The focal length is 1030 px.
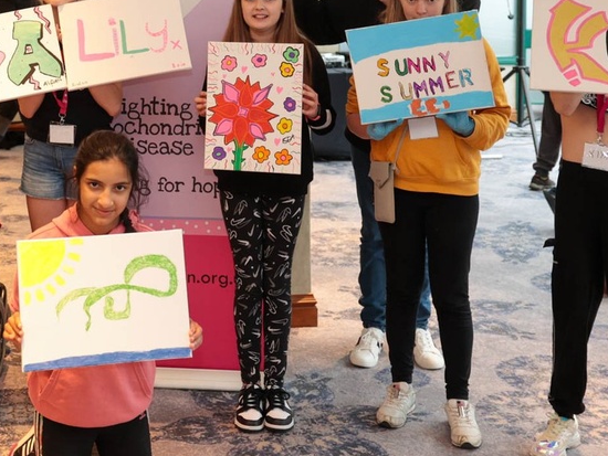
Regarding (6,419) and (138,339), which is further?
(6,419)

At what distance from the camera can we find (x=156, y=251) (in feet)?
7.44

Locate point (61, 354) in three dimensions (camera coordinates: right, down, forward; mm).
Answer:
(-519, 273, 2191)

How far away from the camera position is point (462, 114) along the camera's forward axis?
297 cm

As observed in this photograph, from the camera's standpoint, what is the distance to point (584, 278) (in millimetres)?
2877

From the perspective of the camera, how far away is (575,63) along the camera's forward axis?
8.90 ft

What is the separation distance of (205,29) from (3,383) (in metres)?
1.40

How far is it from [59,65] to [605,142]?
5.10 feet

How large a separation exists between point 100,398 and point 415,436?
1.16 m

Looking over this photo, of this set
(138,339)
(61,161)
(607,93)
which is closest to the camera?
(138,339)

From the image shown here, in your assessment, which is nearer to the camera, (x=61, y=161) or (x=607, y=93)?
(x=607, y=93)

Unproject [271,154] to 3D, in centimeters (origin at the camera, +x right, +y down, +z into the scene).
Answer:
(-10, -22, 301)

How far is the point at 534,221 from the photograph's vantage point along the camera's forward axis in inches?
255

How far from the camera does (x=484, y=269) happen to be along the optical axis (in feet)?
17.4

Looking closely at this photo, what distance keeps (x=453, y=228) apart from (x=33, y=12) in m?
1.39

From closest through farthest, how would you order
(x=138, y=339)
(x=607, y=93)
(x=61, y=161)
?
1. (x=138, y=339)
2. (x=607, y=93)
3. (x=61, y=161)

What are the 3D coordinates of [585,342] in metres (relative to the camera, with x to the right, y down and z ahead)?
(0.77, 0.32, 2.94)

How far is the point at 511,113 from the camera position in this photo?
3.14 m

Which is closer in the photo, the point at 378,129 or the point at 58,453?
the point at 58,453

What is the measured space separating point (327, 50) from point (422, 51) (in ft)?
27.0

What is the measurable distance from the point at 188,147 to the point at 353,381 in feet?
3.28

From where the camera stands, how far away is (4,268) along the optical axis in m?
4.90

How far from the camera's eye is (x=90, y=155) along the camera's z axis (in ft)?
7.68
